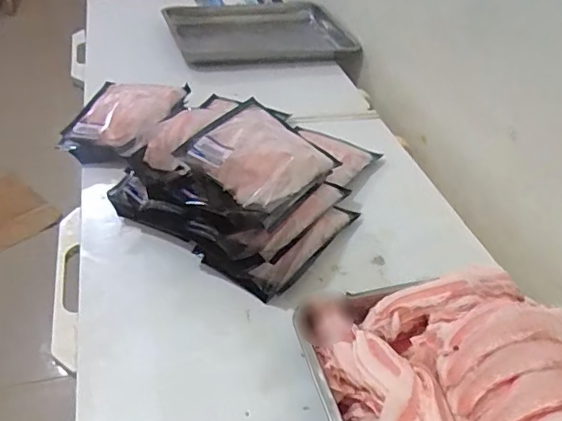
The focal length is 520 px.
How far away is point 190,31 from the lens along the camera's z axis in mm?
1401

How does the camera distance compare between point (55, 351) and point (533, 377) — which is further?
point (55, 351)

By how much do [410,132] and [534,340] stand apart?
2.063 feet

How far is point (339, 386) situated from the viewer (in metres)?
0.603

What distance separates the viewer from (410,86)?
3.737 ft

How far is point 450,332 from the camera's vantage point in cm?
61.8

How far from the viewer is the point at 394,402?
565 mm

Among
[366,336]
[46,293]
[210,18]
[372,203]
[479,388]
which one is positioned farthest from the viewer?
[46,293]

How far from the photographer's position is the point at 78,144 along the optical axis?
943 millimetres

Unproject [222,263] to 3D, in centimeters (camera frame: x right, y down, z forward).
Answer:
(-8.4, 7.5, 74.2)

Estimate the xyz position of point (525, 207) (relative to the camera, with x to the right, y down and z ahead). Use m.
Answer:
(0.424, -0.005, 0.902)

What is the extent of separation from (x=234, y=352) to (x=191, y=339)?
5.9 cm

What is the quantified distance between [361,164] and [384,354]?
0.463 meters

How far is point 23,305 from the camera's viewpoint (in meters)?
1.923

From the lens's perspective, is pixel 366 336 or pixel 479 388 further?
pixel 366 336

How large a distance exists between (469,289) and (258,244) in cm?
29.2

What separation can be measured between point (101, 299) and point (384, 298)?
395 mm

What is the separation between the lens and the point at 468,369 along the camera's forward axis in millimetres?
576

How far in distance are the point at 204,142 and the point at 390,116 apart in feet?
1.913

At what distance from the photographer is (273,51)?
1356 millimetres

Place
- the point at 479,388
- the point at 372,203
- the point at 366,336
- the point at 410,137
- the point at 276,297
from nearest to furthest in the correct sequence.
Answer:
the point at 479,388 → the point at 366,336 → the point at 276,297 → the point at 372,203 → the point at 410,137

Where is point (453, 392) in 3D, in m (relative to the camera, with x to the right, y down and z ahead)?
(0.187, 0.197, 0.567)

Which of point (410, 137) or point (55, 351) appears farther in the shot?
point (410, 137)
